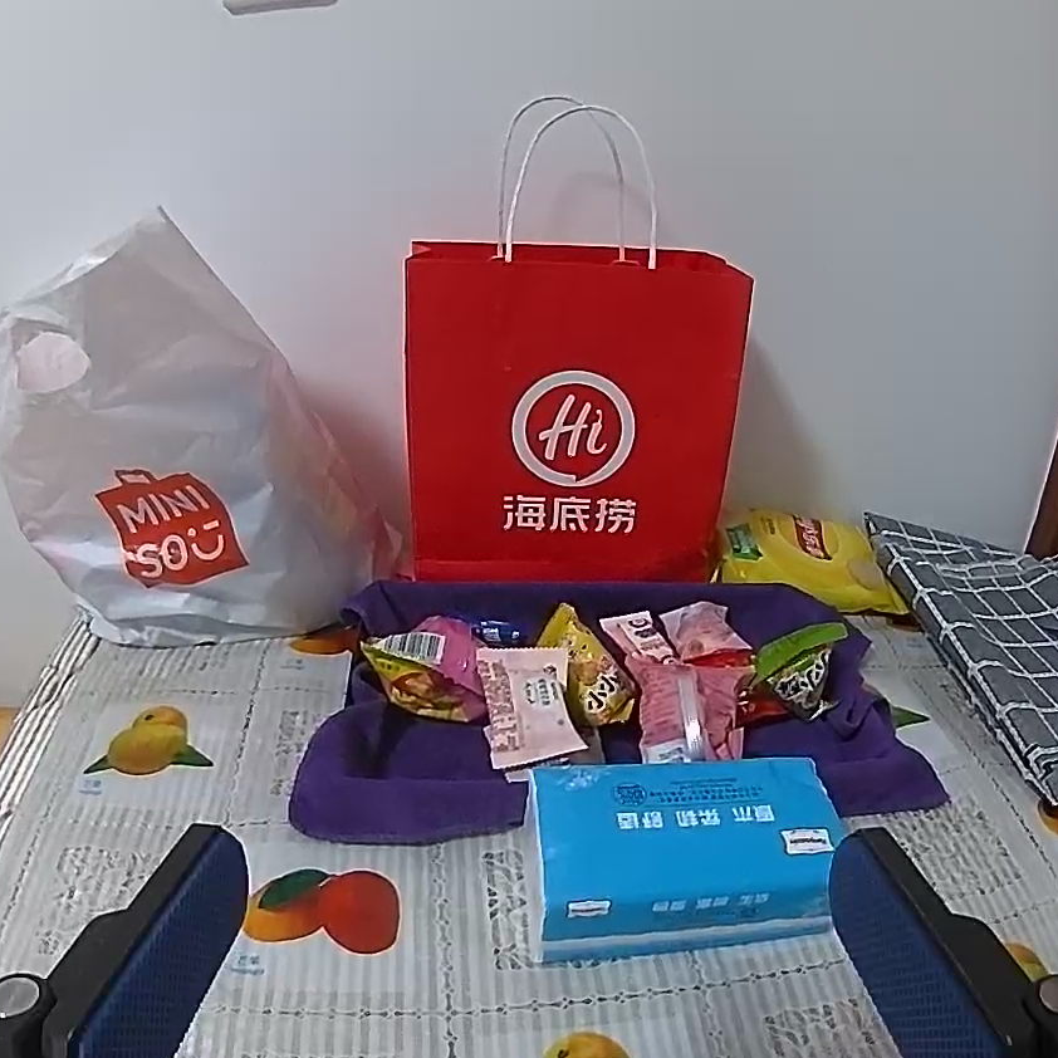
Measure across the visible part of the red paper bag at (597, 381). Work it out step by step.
Real span: about 22.8 cm
Edges: (406, 381), (739, 381)
Apparent span = 739 - 406 = 333 px
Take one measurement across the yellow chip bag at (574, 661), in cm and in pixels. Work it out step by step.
Real span: about 7.9 cm
Edges: (548, 623), (618, 722)
Apparent span = sqrt((618 - 548)^2 + (722 - 623)^2) = 121 px
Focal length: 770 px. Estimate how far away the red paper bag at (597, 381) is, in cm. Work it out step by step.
Distance from the camera = focal length * real span / apparent span = 770 * 22.8 / 333 = 52.7 cm
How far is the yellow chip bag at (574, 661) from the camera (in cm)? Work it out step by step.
Distance from the camera = focal length * real span / apparent span = 770 * 7.9 / 121 = 50.3 cm
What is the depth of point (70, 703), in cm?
48.1
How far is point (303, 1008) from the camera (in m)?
0.319
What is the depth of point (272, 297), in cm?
55.5
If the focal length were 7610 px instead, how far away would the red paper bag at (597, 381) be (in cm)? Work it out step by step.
Distance from the camera = focal length * real span / apparent span = 7610 * 22.8 / 333 = 521.0 cm
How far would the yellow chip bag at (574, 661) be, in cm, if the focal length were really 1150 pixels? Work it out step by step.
Distance from the camera = focal length * real span / apparent span = 1150 * 7.9 / 121 = 75.1 cm
